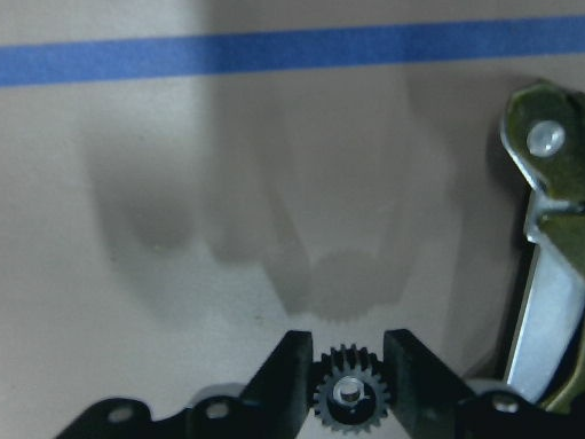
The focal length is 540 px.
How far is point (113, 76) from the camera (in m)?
0.145
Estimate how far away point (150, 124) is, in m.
0.149
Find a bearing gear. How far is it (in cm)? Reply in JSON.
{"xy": [352, 396], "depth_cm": 14.2}
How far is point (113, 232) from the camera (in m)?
0.160
